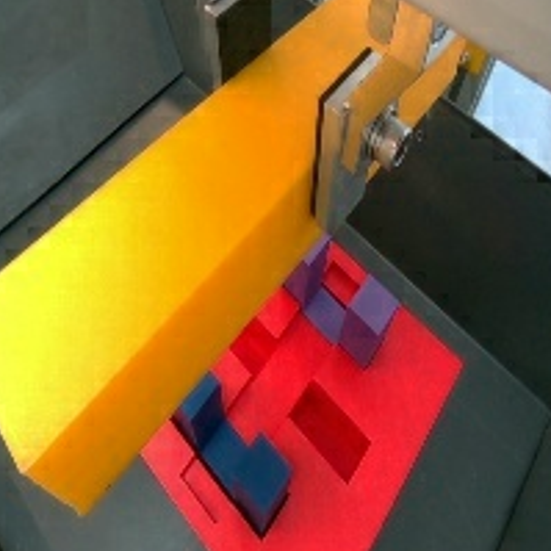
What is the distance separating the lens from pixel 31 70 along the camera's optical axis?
1.595 feet

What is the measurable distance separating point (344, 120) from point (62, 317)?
0.246 feet

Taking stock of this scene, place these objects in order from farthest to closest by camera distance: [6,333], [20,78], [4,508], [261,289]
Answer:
[20,78]
[4,508]
[261,289]
[6,333]

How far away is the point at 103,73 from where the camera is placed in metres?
0.531

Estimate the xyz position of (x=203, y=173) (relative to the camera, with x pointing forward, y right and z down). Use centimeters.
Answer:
(11.8, -2.0, -2.1)

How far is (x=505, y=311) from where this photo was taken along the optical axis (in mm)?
412

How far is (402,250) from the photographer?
0.464 meters

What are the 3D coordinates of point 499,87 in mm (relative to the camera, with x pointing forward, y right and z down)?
(662, 346, -218)

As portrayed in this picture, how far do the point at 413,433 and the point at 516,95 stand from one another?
19.24 inches

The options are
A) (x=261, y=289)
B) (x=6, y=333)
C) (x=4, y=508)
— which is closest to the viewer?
(x=6, y=333)

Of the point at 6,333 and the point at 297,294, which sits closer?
the point at 6,333

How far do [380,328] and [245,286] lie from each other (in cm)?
23.8

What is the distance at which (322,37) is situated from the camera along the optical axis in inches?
5.77

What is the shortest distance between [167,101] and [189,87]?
0.035 meters

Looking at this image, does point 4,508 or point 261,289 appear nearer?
point 261,289

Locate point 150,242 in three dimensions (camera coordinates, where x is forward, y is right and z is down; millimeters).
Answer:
(107, -31, -6)

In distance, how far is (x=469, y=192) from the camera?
1.229 ft

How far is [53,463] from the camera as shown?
0.090 m

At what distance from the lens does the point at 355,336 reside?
363 mm

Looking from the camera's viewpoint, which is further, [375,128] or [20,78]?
[20,78]

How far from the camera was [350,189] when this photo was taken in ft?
0.407

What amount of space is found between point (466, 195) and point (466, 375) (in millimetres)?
146

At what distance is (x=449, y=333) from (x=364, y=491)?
0.591 ft
